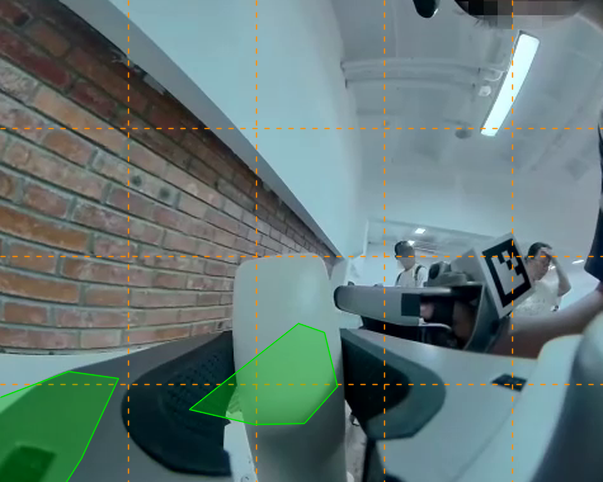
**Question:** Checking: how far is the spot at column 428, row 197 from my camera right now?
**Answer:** Approximately 8.4 feet

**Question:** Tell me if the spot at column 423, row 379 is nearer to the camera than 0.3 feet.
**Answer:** Yes

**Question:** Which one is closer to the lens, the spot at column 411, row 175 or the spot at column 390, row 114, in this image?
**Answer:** The spot at column 390, row 114

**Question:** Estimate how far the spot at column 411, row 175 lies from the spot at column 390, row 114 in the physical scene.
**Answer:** Approximately 3.6 feet

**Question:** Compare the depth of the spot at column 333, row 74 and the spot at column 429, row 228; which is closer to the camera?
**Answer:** The spot at column 333, row 74

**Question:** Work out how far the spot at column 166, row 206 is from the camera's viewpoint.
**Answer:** Approximately 1.5 feet

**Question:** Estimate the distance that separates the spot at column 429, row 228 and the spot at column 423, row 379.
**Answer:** Approximately 10.2 feet

